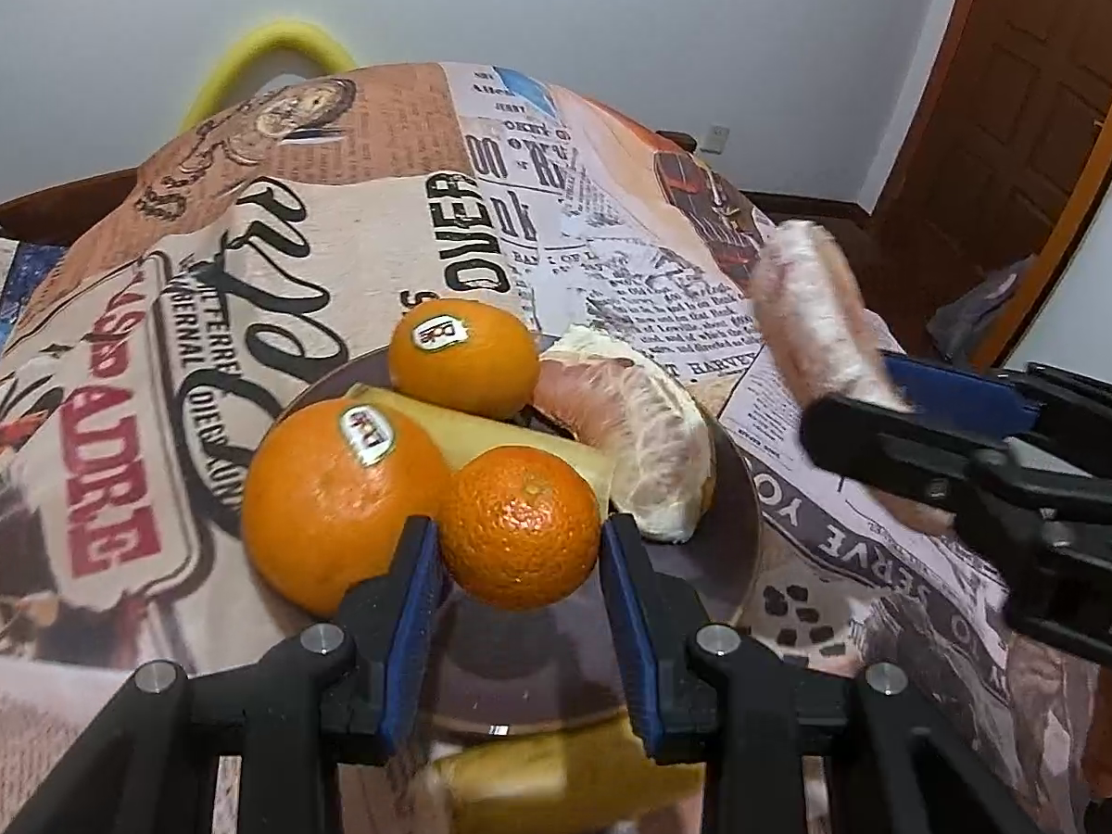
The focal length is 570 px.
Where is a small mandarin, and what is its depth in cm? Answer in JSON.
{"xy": [521, 527], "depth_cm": 11.0}
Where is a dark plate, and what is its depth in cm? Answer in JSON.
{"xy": [737, 541], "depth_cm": 19.3}
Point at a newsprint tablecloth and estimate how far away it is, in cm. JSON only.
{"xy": [301, 253], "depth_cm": 32.7}
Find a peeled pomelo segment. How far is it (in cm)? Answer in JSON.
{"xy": [630, 438], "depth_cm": 22.3}
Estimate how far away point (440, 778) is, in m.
0.121
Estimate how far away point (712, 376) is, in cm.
29.0
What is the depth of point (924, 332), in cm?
150.2
